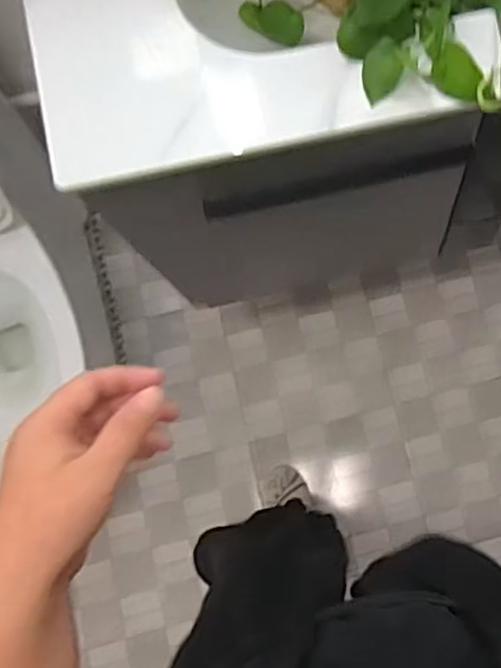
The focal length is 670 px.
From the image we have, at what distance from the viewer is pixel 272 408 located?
4.534 feet

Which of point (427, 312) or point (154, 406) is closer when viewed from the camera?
point (154, 406)

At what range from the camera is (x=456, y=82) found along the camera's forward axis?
55.0cm

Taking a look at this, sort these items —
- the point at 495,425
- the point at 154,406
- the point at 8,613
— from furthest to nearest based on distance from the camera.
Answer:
the point at 495,425 > the point at 154,406 > the point at 8,613

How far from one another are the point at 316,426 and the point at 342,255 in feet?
1.171

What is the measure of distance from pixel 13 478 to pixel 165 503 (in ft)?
3.520

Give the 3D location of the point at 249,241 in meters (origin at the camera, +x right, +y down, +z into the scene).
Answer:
(0.008, -0.177, 1.343)

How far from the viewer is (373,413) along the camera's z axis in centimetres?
135.3

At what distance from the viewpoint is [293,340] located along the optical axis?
1.393 meters

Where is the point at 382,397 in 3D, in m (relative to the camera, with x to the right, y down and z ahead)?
(0.278, 0.132, 1.354)

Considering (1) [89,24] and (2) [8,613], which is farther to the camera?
(1) [89,24]

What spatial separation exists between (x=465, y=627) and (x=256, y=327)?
3.311 feet

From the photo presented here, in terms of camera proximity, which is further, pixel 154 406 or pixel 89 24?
pixel 89 24

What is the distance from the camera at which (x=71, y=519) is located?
35.3cm

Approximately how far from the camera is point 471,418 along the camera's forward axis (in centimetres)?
131.2

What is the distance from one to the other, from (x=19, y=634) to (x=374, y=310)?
3.688 ft

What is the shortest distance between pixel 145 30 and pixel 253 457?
34.50 inches

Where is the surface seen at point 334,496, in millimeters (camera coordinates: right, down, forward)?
(175, 330, 1337)

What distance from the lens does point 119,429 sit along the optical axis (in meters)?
0.370

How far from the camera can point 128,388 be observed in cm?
40.4

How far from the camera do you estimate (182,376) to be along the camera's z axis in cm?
142.8

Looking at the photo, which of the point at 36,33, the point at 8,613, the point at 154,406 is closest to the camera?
the point at 8,613

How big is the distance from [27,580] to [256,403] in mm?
1058
